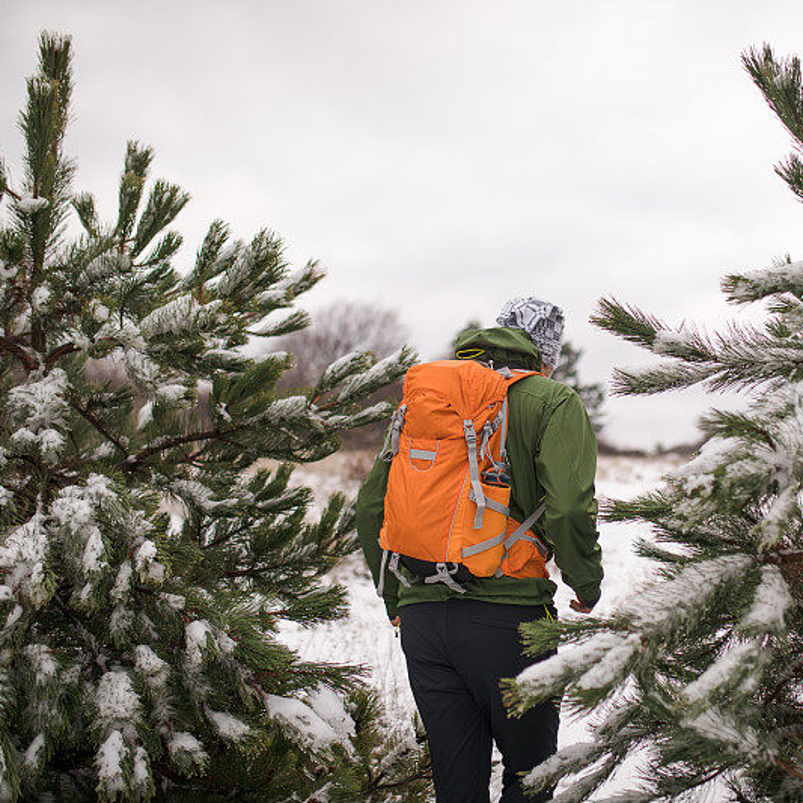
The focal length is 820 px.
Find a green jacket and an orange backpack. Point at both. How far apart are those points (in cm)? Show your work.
Green jacket: at (535, 478), depth ≈ 201.3 cm
Orange backpack: at (455, 481), depth ≈ 190.5 cm
Gap in the image plane ≈ 18.7 cm
Depth gap = 201.3 − 190.5 = 10.8 cm
Straight-line distance = √(gap in the image plane² + depth gap²) = √(18.7² + 10.8²) = 21.6 cm
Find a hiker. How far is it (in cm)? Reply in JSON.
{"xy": [484, 538], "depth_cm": 186.7}
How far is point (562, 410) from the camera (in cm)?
195.8
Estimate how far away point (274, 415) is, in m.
2.17
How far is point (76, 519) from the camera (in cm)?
162.8
